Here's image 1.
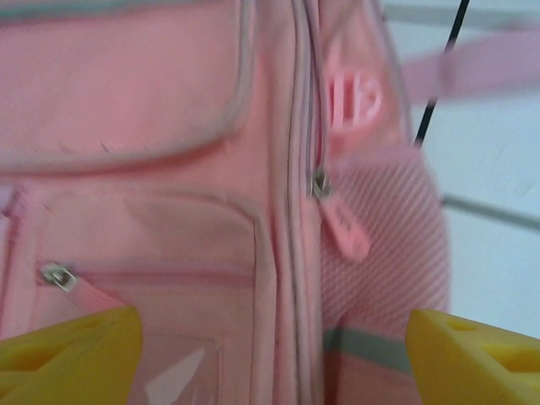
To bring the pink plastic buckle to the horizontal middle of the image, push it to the left.
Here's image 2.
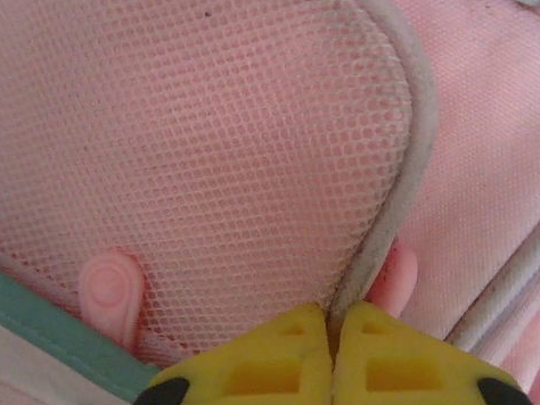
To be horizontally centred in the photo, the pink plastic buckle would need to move right.
